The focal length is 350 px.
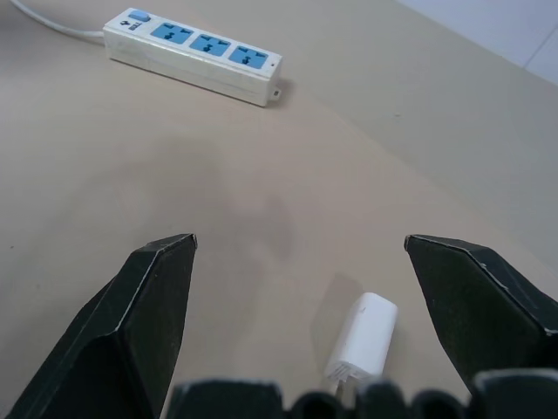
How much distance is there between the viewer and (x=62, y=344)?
2.25 inches

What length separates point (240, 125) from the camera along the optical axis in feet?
1.111

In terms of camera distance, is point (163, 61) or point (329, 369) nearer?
point (329, 369)

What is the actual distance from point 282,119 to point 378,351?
9.71 inches

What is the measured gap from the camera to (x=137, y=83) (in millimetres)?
345

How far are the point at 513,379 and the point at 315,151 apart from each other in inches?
11.84

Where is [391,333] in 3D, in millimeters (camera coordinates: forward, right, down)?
(197, 67, 72)

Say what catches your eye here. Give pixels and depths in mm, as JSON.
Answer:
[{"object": "white charger", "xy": [364, 335], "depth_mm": 193}]

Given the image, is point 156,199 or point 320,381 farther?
point 156,199

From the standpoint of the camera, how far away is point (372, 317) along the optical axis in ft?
0.654

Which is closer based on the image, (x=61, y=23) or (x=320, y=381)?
(x=320, y=381)

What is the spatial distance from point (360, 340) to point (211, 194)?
0.510 feet

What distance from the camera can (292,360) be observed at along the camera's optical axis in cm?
21.0

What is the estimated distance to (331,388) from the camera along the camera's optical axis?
204 millimetres

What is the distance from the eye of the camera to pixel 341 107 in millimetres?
395

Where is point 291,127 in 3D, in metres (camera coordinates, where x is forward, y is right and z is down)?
(0.354, 0.017, -0.083)

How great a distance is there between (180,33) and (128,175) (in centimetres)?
17.4

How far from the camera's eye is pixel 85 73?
1.104 ft
